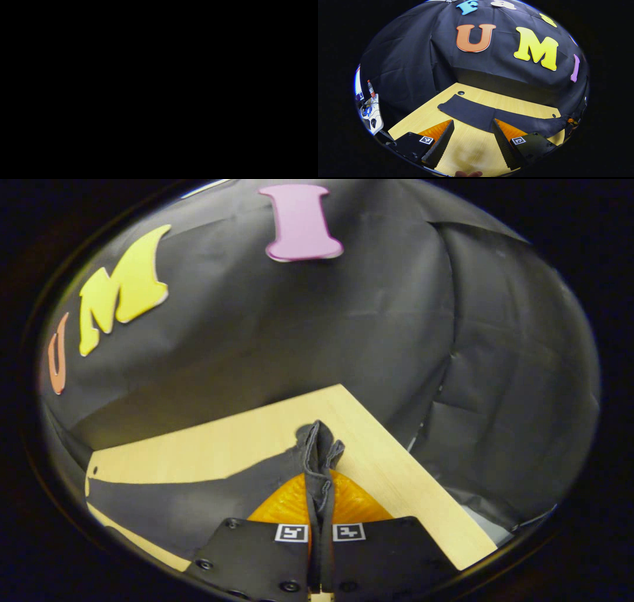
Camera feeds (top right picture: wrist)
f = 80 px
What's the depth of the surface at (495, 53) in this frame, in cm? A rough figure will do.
42 cm
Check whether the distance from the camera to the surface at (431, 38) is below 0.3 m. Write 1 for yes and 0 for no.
0
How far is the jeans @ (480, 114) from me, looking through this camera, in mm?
376 mm
